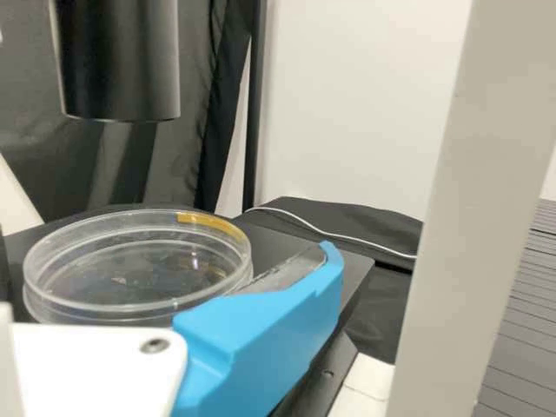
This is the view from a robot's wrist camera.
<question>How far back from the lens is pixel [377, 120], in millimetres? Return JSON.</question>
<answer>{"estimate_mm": 920}</answer>
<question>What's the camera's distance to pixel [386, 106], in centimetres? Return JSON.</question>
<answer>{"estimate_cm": 89.8}</answer>
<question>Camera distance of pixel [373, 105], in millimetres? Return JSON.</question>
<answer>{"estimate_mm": 913}</answer>
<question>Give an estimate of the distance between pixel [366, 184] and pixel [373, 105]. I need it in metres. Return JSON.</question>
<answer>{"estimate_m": 0.193}</answer>
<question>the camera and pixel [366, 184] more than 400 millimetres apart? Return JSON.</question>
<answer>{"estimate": true}</answer>
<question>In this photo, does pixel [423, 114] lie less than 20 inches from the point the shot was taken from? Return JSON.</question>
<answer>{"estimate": false}</answer>
